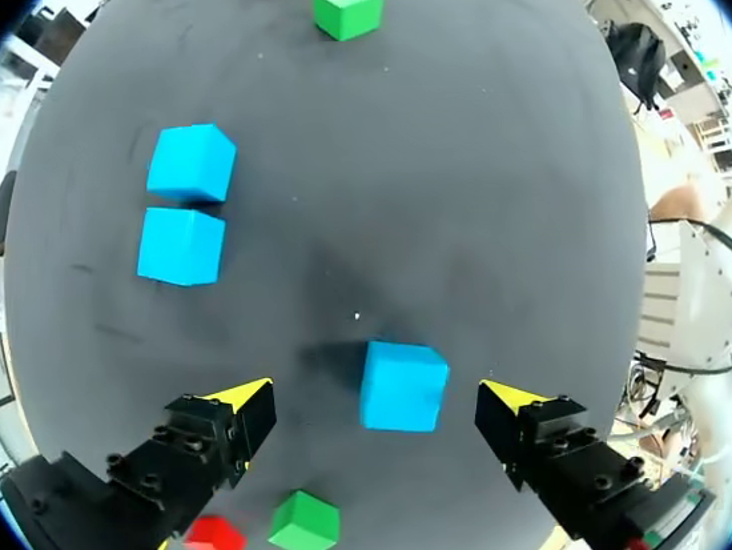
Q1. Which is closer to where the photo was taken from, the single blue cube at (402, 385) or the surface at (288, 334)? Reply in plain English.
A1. Pretty sure it's the single blue cube at (402, 385).

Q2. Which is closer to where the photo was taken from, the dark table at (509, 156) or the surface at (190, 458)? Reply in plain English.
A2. Pretty sure it's the surface at (190, 458).

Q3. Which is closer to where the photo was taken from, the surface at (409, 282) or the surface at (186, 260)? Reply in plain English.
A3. Pretty sure it's the surface at (186, 260).

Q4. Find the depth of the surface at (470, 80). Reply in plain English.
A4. Approximately 129 mm.

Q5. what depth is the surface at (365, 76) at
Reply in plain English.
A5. It's about 126 mm away.

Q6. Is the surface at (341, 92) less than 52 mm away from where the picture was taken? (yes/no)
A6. No

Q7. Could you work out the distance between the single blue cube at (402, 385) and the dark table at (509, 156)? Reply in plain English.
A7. I'd say 129 mm.

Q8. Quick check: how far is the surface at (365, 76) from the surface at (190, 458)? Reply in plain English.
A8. My estimate is 178 mm.

